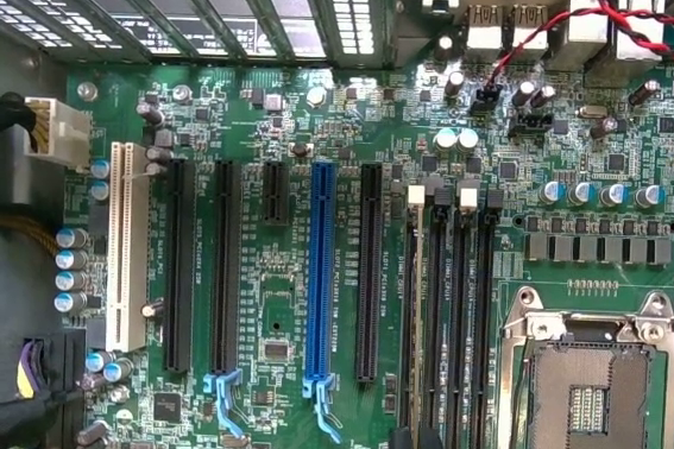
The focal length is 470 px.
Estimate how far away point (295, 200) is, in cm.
20.4
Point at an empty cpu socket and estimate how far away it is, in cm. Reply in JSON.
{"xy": [590, 405], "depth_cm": 20.2}
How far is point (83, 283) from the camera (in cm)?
20.4
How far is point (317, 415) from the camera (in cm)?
19.0
